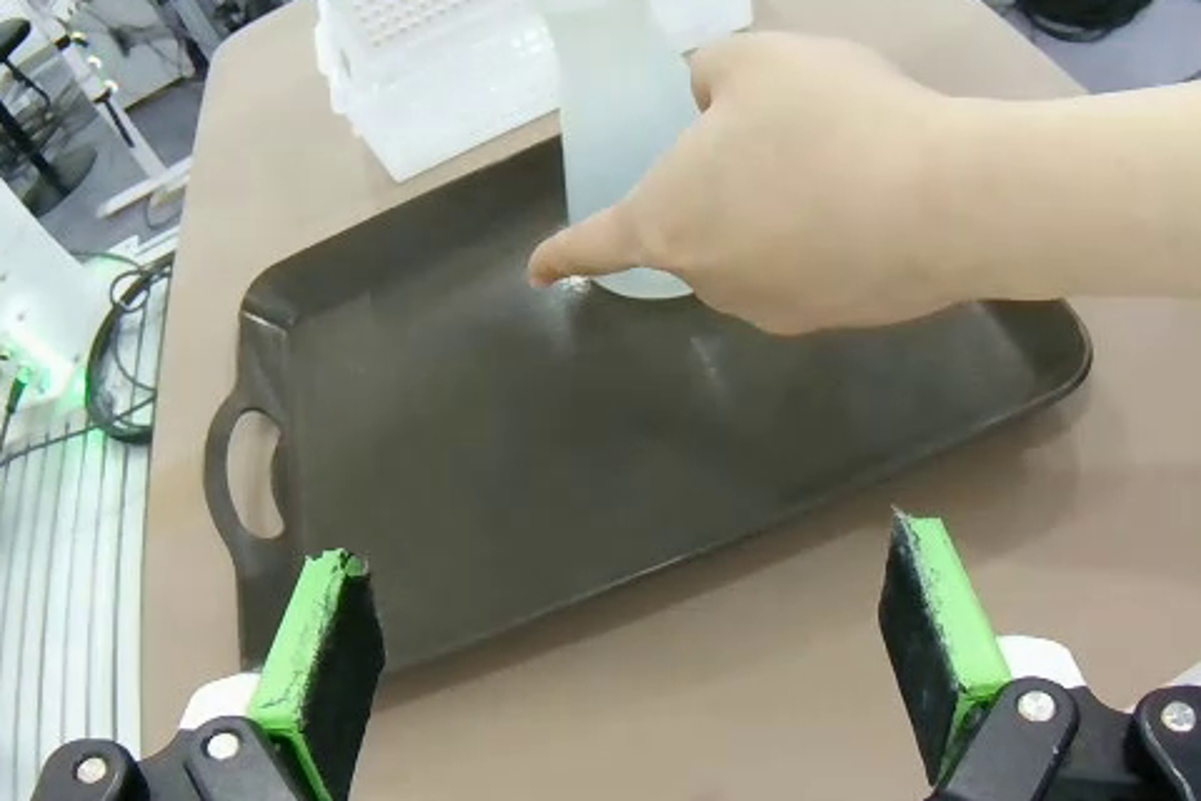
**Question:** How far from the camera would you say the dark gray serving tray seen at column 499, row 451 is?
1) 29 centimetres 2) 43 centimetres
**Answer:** 2) 43 centimetres

